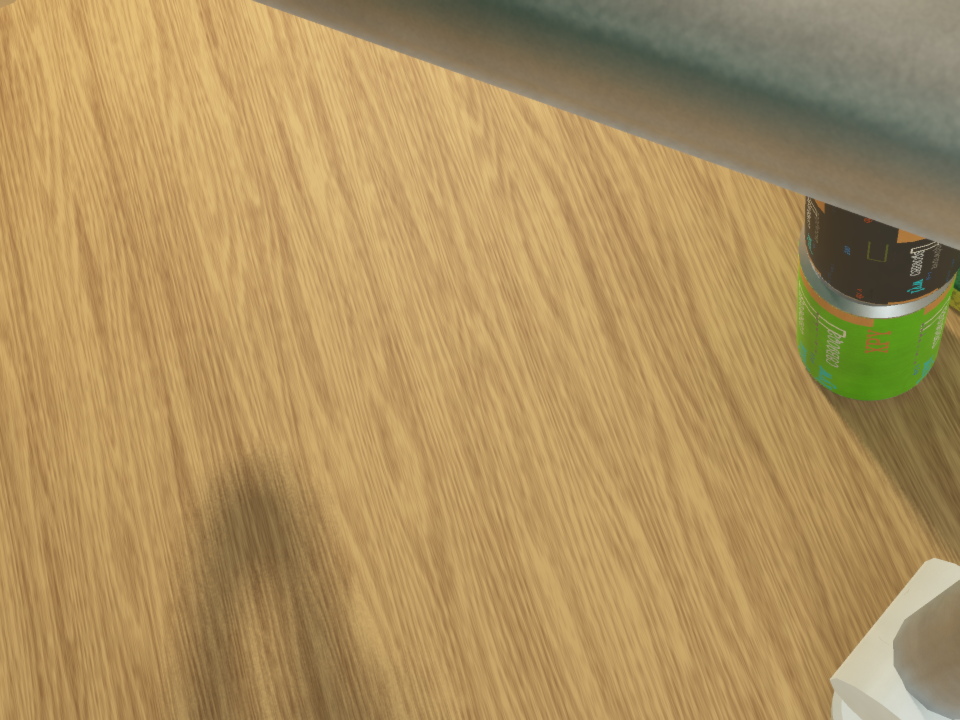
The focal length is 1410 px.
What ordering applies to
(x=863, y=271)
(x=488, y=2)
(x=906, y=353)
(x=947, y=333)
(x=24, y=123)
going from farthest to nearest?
(x=24, y=123) > (x=947, y=333) > (x=906, y=353) > (x=863, y=271) > (x=488, y=2)

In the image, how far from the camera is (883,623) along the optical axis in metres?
0.557

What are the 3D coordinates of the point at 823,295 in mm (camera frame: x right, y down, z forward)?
(161, -30, 662)

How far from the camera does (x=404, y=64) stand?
2.946 feet

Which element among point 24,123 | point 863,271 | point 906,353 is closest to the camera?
point 863,271

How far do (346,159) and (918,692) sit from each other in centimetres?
49.9

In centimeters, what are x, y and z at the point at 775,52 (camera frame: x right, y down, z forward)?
(4.5, -4.7, 21.5)

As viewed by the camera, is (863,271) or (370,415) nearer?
(863,271)

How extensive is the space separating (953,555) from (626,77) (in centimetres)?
53.9

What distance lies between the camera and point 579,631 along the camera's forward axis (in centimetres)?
72.9

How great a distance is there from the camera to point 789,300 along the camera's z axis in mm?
781

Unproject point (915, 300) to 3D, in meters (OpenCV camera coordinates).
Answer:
(0.199, -0.027, 0.644)

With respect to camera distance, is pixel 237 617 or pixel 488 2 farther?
pixel 237 617

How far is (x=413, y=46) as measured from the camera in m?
0.268

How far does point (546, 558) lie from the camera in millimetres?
748

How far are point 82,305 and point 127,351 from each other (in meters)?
0.048

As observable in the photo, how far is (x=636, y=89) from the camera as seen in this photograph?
235mm

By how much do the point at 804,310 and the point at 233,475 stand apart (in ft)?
1.086

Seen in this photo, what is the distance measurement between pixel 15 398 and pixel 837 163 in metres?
0.721

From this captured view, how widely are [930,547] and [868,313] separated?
0.138m

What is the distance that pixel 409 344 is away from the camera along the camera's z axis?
0.816 meters

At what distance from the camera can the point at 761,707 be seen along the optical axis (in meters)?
0.696

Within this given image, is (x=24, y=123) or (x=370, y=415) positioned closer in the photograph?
(x=370, y=415)
